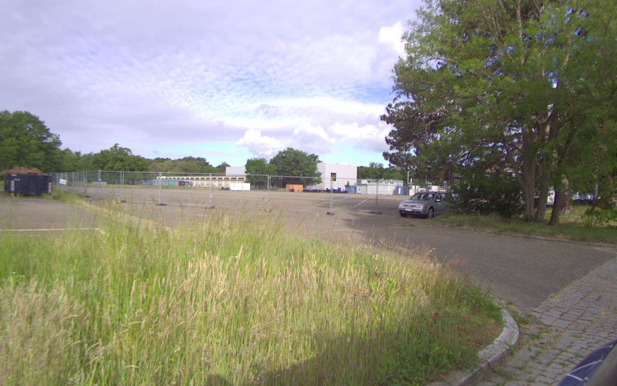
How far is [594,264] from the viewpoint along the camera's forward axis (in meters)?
8.32

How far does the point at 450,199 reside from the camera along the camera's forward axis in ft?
61.5

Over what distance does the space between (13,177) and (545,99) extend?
30716mm

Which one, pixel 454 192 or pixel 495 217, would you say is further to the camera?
pixel 454 192

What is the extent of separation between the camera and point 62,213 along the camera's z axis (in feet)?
45.2

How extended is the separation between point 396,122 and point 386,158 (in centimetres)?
231

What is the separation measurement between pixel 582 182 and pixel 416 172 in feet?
51.2

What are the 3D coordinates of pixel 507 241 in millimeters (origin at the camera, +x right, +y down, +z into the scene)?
(6137, 1440, 11362)

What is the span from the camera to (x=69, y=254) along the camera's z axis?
4.15 m

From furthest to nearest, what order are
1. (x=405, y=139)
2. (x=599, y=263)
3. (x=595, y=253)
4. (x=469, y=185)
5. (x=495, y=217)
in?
(x=405, y=139) > (x=469, y=185) > (x=495, y=217) > (x=595, y=253) > (x=599, y=263)

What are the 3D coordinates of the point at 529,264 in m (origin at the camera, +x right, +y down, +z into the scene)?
(4.66, 1.45, 7.81)

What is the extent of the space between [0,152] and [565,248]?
7483 cm

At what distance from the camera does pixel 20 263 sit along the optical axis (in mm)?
3820

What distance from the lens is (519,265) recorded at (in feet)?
25.2

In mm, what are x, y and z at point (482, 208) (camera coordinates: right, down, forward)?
(8701, 766, 18423)

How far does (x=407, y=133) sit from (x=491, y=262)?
16.5 m

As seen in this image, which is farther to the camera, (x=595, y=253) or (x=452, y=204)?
(x=452, y=204)

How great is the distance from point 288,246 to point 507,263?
196 inches

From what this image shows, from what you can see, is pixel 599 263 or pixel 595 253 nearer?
pixel 599 263

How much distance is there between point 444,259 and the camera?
793 centimetres

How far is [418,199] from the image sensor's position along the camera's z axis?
65.3 ft

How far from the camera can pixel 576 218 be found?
1896cm

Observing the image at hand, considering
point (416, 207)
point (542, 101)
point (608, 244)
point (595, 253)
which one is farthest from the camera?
point (416, 207)
